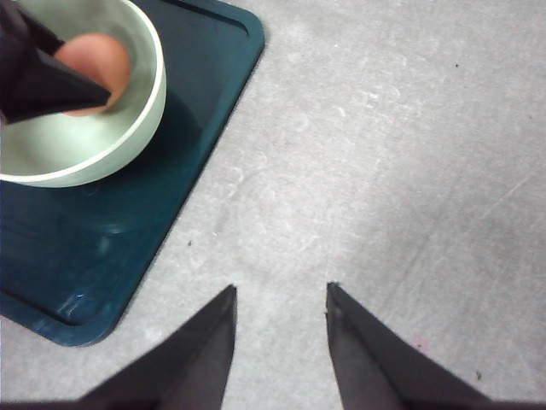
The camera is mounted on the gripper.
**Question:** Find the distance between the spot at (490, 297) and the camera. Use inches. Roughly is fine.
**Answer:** 10

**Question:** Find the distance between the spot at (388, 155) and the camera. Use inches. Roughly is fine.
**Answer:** 11

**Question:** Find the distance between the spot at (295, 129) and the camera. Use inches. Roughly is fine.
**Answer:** 11

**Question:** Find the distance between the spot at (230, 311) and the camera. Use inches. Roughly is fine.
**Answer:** 4

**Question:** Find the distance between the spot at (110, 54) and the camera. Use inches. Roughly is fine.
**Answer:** 9

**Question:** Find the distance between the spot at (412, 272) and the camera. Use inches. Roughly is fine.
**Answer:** 10

